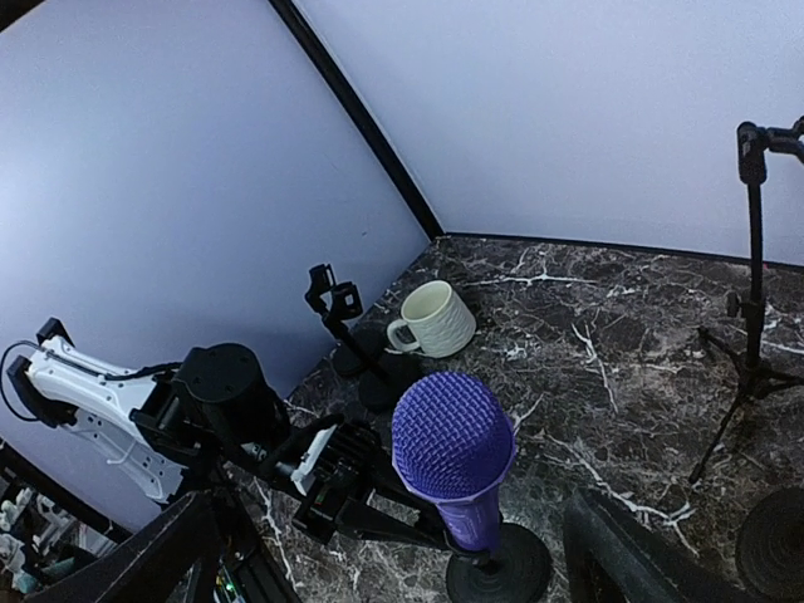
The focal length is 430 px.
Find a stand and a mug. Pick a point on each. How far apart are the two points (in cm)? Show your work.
Stand: pixel (758, 380), depth ~ 30.6 cm
Mug: pixel (442, 325), depth ~ 64.7 cm
Offset across the image ~ 27.9 cm
Depth offset = 64.7 - 30.6 = 34.1 cm
Straight-line distance = sqrt(offset across the image**2 + depth offset**2) = sqrt(27.9**2 + 34.1**2) = 44.1 cm
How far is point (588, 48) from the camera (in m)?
0.450
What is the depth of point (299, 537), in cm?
55.1
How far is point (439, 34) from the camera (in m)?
0.599
